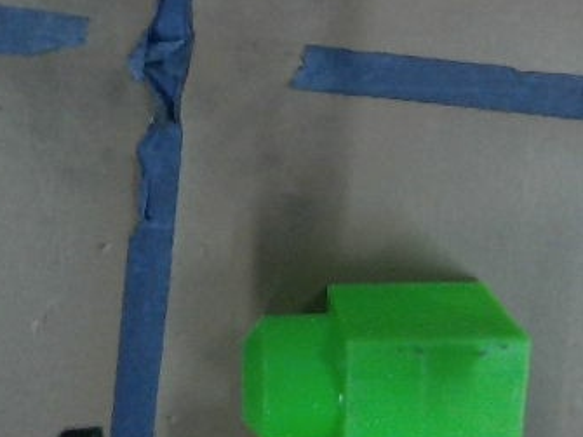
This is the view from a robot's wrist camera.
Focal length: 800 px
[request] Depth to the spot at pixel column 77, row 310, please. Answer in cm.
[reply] 18.9
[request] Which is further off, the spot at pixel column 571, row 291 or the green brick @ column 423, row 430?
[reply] spot at pixel column 571, row 291
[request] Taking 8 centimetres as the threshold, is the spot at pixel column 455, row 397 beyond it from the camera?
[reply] yes
